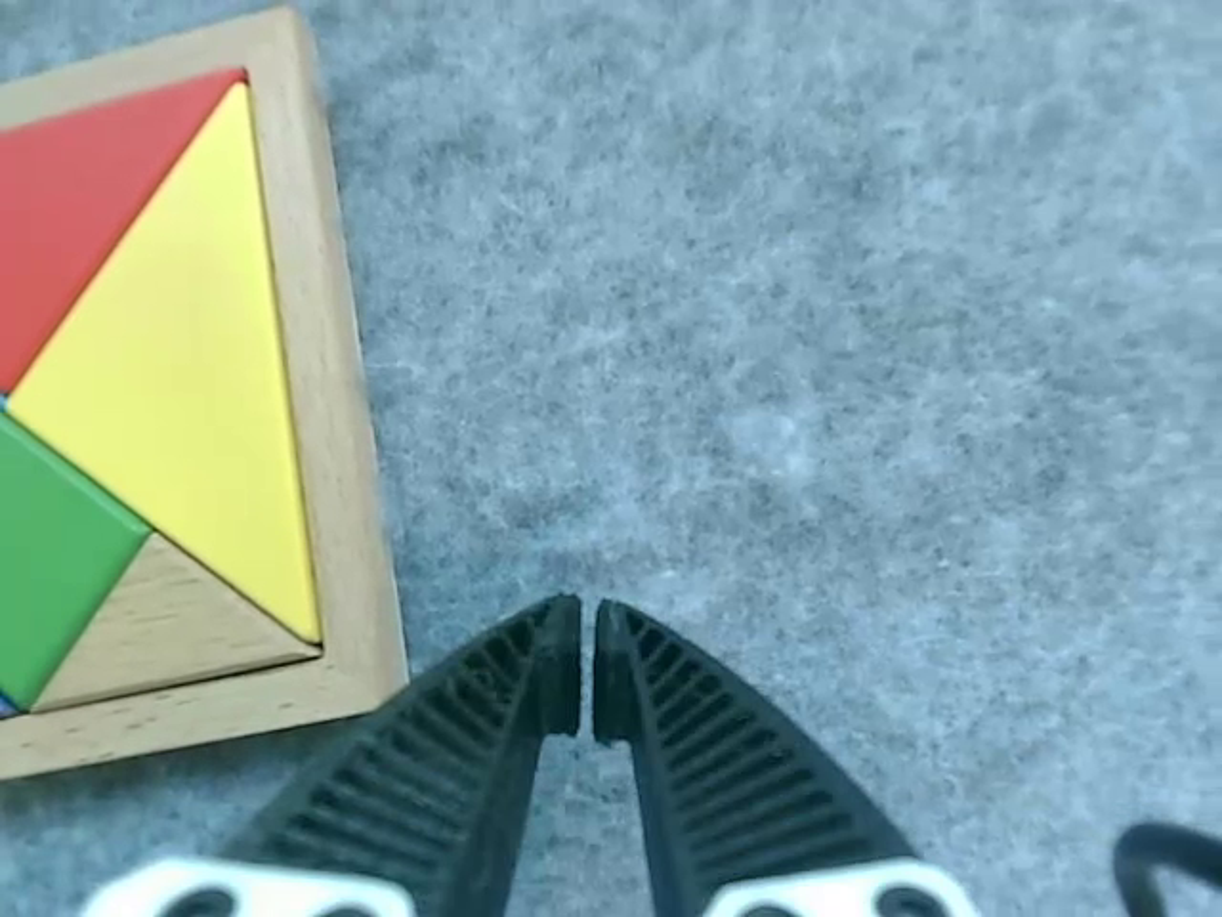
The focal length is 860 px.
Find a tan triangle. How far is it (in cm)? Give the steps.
Location: (163, 631)
Opposite edges: (149, 538), (179, 682)
Apparent size = sqrt((179 - 149)^2 + (682 - 538)^2) = 147 px
Physical size ≈ 2.3 cm
Distance from the camera = focal length * physical size / apparent size = 860 * 2.3 / 147 = 13.5 cm
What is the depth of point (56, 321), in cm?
14.5
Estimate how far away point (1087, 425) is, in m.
0.135
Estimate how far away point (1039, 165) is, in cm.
14.1
